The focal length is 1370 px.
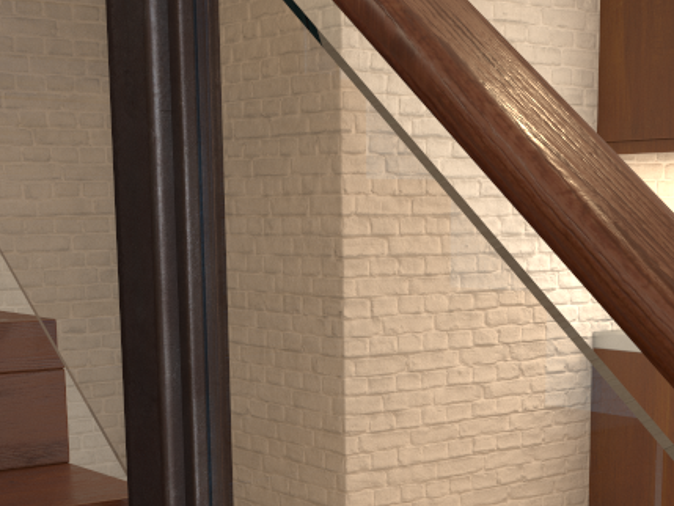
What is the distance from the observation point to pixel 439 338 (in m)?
1.10

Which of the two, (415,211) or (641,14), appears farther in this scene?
(641,14)

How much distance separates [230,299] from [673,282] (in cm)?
57

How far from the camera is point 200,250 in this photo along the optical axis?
4.59 ft

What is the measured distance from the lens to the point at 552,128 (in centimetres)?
100

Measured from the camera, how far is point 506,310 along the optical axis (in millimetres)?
1039

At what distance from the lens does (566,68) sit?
5.76 m

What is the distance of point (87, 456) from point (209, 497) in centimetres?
494

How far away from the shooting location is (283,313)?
1.28 m

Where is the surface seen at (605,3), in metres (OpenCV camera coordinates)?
(1.10, -1.00, 5.83)

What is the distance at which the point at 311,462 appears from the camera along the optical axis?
49.4 inches

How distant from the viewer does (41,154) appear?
169cm

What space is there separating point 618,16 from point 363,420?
4849mm

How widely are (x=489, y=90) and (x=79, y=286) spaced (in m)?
0.75

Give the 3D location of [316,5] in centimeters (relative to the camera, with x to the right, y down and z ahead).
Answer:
(-7, -88, 520)

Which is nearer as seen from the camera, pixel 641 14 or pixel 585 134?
pixel 585 134

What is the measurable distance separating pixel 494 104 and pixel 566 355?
19cm

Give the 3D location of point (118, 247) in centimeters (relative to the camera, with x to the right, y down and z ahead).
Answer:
(-23, 0, 146)

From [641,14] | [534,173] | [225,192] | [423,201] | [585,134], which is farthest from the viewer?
[641,14]

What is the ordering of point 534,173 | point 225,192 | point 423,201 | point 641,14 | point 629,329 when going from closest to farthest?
1. point 629,329
2. point 534,173
3. point 423,201
4. point 225,192
5. point 641,14

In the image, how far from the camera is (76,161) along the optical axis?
1616 millimetres

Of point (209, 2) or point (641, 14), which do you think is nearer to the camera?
point (209, 2)

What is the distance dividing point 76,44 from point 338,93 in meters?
0.50
